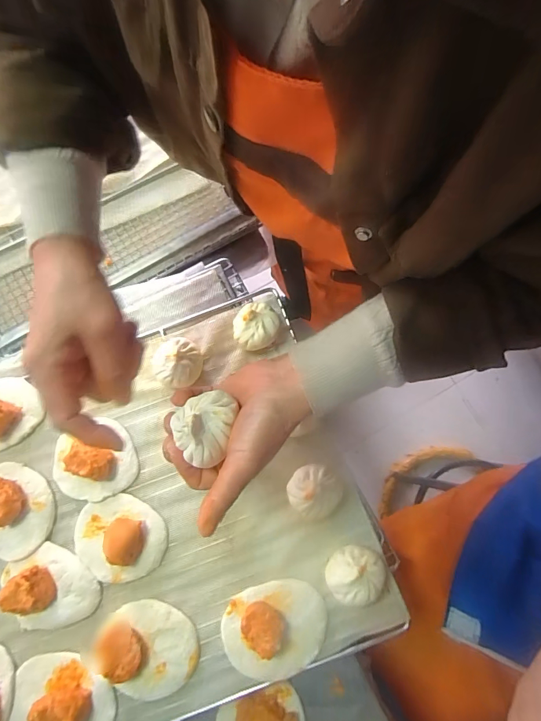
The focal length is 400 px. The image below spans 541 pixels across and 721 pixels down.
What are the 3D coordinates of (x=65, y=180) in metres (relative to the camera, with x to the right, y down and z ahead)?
(-0.141, -0.124, 0.276)

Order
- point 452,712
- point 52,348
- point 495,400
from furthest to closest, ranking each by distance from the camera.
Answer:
point 495,400, point 452,712, point 52,348

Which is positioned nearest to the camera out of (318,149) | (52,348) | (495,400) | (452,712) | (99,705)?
(318,149)

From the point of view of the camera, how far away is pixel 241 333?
0.449 metres

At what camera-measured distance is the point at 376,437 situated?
1243 mm

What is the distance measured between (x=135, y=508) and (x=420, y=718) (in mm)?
533

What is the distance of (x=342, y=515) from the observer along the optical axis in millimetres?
429

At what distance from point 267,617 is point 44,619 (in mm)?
227

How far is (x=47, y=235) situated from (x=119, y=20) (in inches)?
5.23

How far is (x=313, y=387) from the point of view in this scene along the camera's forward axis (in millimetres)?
288

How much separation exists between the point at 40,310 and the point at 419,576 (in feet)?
1.744

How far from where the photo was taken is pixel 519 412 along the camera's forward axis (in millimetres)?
1131

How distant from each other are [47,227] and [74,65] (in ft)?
0.361

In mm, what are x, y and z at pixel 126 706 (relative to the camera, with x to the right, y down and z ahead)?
(-138, 333, 386)

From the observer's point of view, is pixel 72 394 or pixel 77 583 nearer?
pixel 72 394

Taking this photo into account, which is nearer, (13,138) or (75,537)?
(13,138)

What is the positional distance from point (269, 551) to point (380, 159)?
1.216ft

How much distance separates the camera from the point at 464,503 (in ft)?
1.735

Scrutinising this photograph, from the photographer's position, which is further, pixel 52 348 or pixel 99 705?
pixel 99 705

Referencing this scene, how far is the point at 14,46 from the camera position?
0.843ft

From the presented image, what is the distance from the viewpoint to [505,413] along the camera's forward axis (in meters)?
1.138

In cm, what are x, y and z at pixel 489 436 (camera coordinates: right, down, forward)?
(61.7, 21.4, 113.0)

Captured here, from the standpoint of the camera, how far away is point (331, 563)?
40.7cm
